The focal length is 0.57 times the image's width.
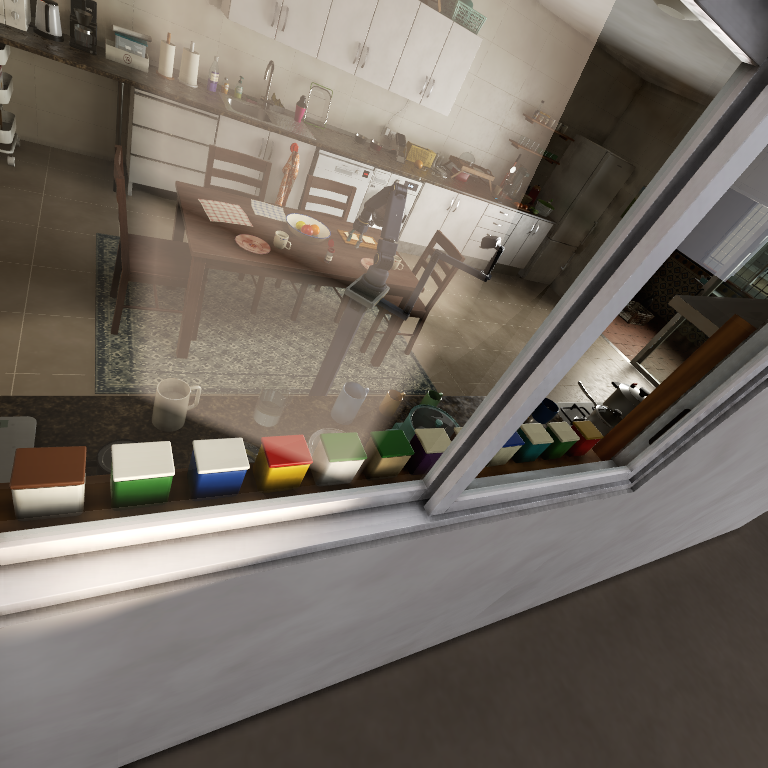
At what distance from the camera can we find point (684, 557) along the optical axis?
337.7 cm

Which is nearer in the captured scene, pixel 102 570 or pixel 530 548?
pixel 102 570

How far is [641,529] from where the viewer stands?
1994 millimetres

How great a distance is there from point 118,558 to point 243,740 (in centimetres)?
135.9

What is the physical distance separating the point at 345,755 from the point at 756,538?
4.146 metres

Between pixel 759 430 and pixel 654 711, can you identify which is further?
pixel 654 711

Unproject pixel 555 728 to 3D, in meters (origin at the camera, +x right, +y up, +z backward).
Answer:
(0.781, -1.569, -2.062)

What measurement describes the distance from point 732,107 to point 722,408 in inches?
36.18

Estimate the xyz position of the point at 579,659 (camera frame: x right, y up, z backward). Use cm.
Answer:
(102.6, -144.6, -237.6)

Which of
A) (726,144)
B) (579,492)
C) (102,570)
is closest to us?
(726,144)

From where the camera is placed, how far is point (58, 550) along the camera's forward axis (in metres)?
0.624

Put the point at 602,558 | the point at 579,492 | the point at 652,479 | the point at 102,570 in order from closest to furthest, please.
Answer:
the point at 102,570
the point at 579,492
the point at 652,479
the point at 602,558

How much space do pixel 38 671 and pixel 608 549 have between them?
2069 millimetres

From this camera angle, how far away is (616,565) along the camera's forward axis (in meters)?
2.576

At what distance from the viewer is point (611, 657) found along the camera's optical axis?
246.6cm

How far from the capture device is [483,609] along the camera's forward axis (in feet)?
6.277

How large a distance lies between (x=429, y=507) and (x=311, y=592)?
300mm

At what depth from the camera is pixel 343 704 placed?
179.1 cm

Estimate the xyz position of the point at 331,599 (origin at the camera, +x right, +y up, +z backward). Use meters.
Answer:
(-0.119, -0.487, -1.022)

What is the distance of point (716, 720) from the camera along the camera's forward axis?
2.446 meters

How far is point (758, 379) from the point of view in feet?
3.697

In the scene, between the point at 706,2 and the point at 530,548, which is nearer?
the point at 706,2

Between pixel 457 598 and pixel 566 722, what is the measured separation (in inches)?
46.13
